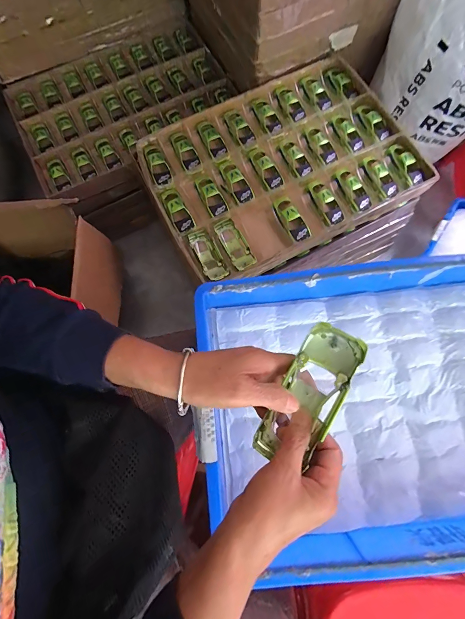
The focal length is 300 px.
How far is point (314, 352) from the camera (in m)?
0.266
